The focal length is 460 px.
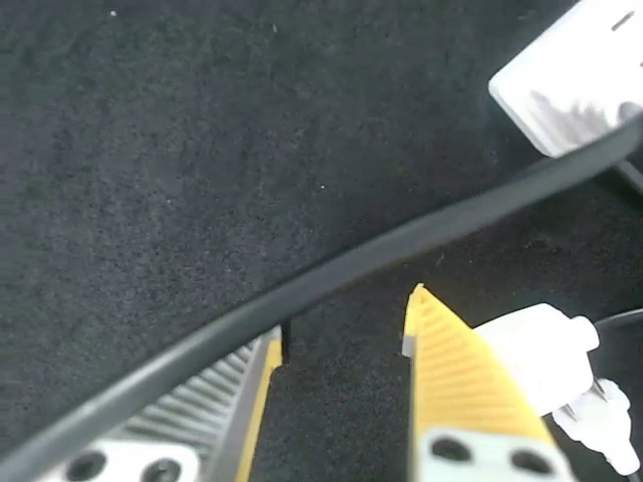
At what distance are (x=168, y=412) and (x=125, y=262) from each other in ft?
0.25

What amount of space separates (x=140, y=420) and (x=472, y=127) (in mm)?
117

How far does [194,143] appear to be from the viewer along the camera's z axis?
0.451ft

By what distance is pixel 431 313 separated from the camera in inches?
4.46

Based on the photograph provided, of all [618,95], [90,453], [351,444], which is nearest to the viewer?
[90,453]

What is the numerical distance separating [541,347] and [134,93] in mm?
144

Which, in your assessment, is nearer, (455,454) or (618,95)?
(455,454)

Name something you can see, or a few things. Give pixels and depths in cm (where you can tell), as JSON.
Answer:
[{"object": "black cable", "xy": [332, 272]}, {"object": "white socket", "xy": [567, 90], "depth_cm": 11.3}, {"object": "white plug", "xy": [548, 356], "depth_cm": 14.1}]

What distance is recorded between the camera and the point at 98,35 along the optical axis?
129 millimetres

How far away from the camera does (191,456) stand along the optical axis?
7.2cm

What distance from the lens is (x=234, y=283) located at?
15.1 cm

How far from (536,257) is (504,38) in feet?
0.23

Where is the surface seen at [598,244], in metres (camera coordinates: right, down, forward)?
(0.094, 0.003, 0.150)

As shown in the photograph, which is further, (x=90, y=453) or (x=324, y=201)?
(x=324, y=201)

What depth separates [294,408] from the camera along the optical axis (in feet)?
0.54

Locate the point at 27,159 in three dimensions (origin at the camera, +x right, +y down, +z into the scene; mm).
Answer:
(-85, -23, 138)

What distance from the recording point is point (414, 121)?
0.14 metres

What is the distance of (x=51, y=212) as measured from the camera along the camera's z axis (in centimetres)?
14.2
